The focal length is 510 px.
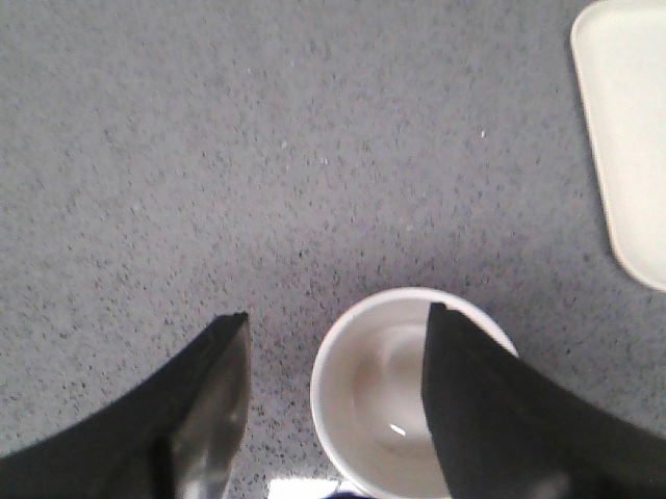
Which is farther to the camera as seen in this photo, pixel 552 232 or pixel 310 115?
pixel 310 115

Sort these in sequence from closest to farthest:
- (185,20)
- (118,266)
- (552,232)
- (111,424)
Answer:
1. (111,424)
2. (552,232)
3. (118,266)
4. (185,20)

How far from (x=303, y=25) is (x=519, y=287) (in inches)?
10.38

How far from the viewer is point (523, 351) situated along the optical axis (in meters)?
0.31

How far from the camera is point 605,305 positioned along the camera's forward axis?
30.8 cm

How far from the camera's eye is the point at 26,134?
0.42m

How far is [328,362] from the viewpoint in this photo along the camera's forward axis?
0.792ft

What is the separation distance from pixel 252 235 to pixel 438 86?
174mm

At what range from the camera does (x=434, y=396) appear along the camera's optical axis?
112 millimetres

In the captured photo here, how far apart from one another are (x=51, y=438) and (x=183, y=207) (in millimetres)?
317

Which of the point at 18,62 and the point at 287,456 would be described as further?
the point at 18,62

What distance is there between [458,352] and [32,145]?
42.3cm

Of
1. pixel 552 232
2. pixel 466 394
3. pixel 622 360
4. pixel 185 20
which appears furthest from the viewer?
pixel 185 20

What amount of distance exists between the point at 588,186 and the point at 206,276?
261 mm

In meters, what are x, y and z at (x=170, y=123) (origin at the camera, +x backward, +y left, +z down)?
(-0.402, 0.128, -0.081)

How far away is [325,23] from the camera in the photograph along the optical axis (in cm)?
41.3

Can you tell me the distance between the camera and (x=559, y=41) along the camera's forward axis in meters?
0.38

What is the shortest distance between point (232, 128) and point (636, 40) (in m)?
0.30

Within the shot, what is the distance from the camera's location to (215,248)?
35.9 centimetres

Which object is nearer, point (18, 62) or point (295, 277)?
point (295, 277)

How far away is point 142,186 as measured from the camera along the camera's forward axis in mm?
386

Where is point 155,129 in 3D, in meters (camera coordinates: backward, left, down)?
(-0.401, 0.140, -0.076)

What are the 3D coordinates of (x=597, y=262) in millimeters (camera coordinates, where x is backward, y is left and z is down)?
(-317, -163, 22)
